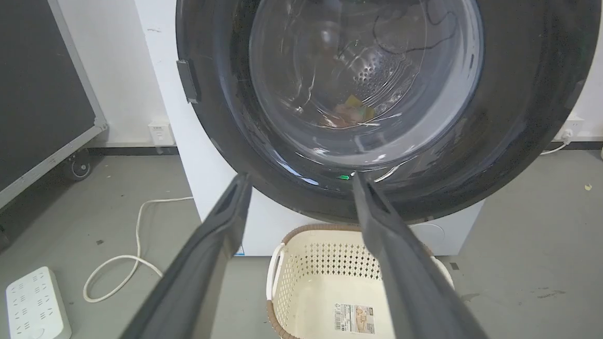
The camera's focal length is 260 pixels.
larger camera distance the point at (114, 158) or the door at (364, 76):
The point at (114, 158)
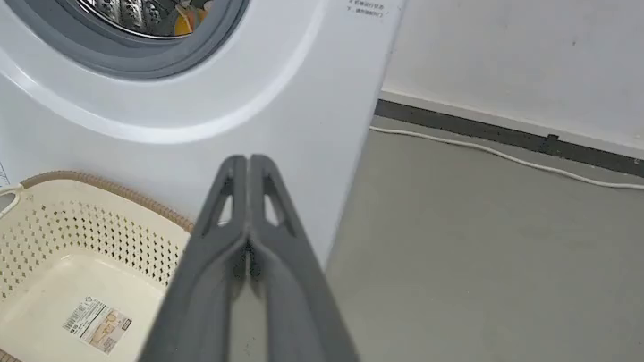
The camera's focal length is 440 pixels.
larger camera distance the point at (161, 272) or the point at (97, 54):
The point at (161, 272)
